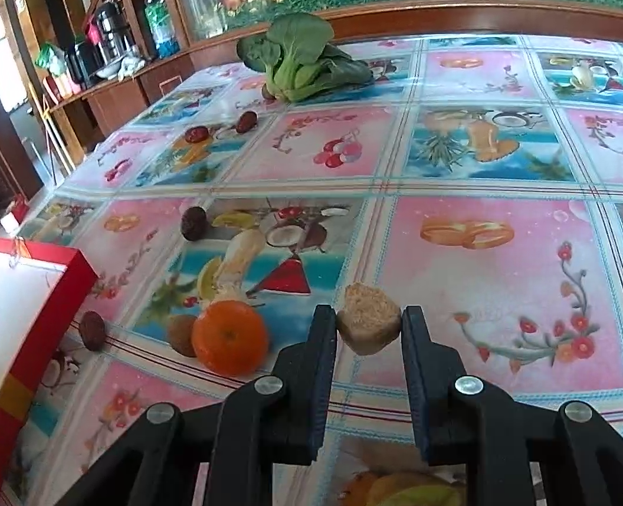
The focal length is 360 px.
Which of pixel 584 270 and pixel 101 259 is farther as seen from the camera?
pixel 101 259

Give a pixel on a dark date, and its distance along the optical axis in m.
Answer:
(92, 329), 0.199 m

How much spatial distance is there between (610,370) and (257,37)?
44.9cm

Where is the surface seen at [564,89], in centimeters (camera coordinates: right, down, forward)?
(26.6, -17.3, 28.9)

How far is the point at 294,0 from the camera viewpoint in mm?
1081

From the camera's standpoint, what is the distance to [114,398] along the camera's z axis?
0.173 metres

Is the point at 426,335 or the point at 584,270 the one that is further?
the point at 584,270

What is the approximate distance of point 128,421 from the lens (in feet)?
0.527

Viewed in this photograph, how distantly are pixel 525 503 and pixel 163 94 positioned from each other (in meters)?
1.632

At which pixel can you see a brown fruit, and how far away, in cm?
[182, 334], 17.3 cm

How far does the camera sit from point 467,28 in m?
0.913

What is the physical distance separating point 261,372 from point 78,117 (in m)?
2.223

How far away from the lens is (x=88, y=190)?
15.02 inches

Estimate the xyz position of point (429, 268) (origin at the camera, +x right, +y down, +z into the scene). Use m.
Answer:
(0.061, 0.009, 0.182)

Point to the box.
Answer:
[27,390]

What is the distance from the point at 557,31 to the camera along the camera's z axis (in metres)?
0.799

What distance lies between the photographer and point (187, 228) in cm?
24.8

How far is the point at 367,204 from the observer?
23.1cm

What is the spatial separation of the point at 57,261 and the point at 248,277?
0.632ft

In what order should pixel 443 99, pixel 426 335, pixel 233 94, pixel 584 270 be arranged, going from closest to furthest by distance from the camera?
pixel 426 335 < pixel 584 270 < pixel 443 99 < pixel 233 94
